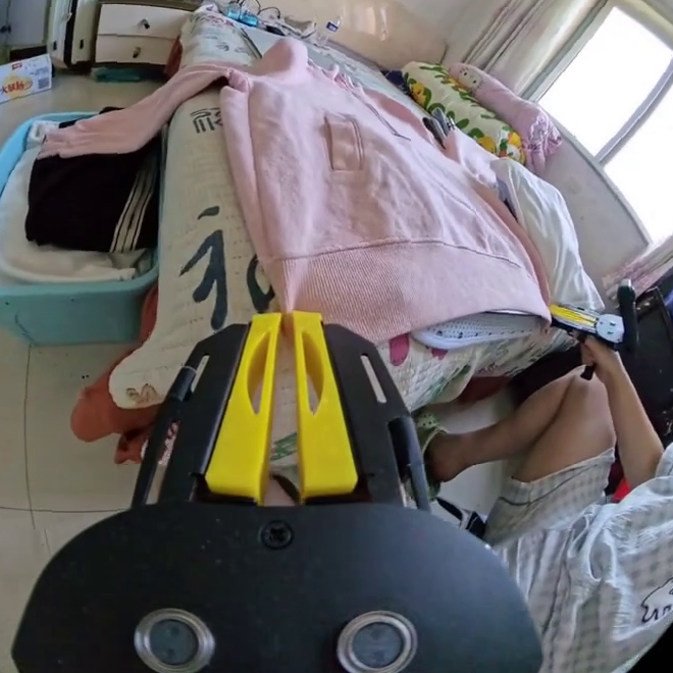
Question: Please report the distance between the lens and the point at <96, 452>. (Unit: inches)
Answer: around 16.2 inches

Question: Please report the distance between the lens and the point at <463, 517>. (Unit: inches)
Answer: around 18.9 inches

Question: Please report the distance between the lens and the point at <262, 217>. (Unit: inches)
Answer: around 7.9 inches

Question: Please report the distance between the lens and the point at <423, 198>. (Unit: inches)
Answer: around 11.7 inches

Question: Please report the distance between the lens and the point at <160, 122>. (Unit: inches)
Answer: around 13.2 inches

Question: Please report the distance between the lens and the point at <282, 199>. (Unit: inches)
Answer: around 8.3 inches

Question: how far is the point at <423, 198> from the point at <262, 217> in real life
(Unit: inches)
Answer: around 7.7 inches

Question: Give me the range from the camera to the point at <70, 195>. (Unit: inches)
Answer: around 11.9 inches

